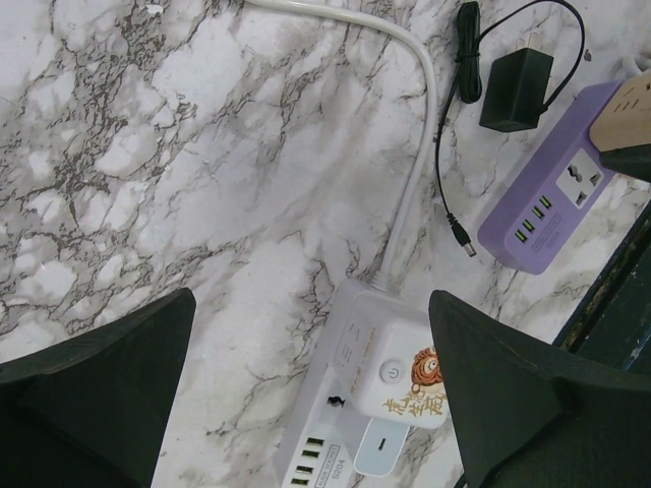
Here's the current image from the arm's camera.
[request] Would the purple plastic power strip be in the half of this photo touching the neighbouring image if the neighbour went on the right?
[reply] yes
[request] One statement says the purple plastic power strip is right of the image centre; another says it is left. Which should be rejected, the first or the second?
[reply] the second
